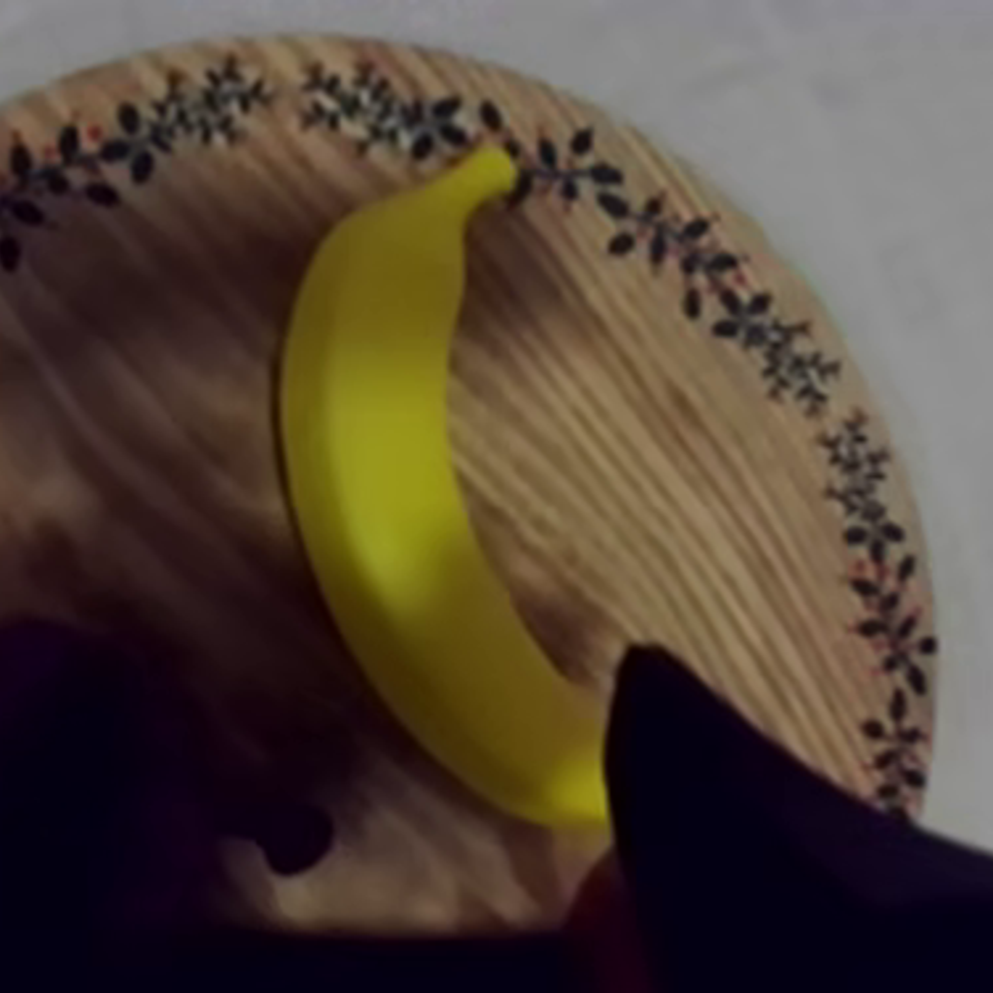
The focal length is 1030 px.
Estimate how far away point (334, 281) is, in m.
0.192
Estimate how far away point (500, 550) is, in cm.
22.4
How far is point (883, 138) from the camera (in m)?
0.264
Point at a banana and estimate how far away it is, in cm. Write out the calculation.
Location: (452, 664)
Edge pixels: (381, 203), (474, 787)
Apparent span = sqrt((474 - 381)**2 + (787 - 203)**2) = 591 px
True span ~ 11.7 cm
Depth = focal length * true span / apparent span = 1030 * 11.7 / 591 = 20.4 cm
